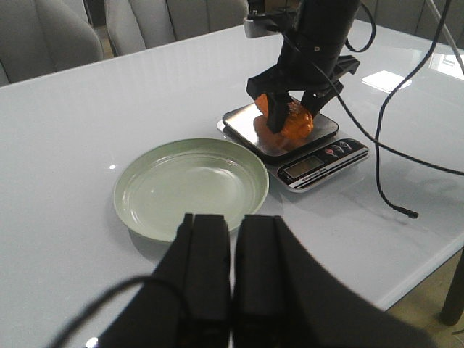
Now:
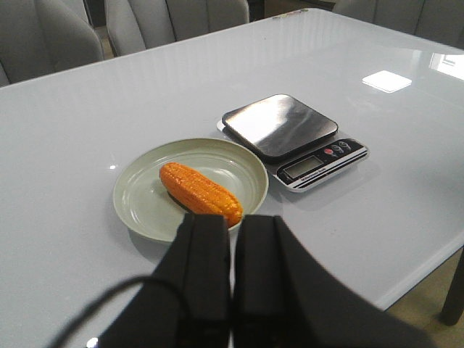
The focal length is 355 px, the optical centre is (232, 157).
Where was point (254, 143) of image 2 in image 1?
[255, 143]
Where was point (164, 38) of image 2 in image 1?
[164, 38]
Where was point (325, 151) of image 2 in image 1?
[326, 151]
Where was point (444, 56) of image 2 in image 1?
[444, 56]
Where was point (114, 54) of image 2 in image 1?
[114, 54]
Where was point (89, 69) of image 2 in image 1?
[89, 69]
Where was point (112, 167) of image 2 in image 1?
[112, 166]
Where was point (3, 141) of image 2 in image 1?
[3, 141]
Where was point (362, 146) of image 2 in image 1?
[362, 146]
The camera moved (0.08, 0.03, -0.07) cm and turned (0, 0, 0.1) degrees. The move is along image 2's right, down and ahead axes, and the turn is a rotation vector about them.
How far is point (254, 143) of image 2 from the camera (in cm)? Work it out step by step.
Same point in image 1: (255, 143)
Lens distortion: small
With the camera's turn undone = (255, 143) rotated by (0, 0, -0.1) degrees = (255, 143)
Disparity in x = 255 - 254 = 1 px, too small to triangulate
Estimated depth ~ 50.0 cm
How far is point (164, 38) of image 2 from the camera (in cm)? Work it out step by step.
Same point in image 1: (164, 38)
Lens distortion: small
With the camera's turn undone = (164, 38) rotated by (0, 0, -0.1) degrees = (164, 38)
Disparity in x = 164 - 164 = 0 px, too small to triangulate
Estimated depth ~ 120.3 cm
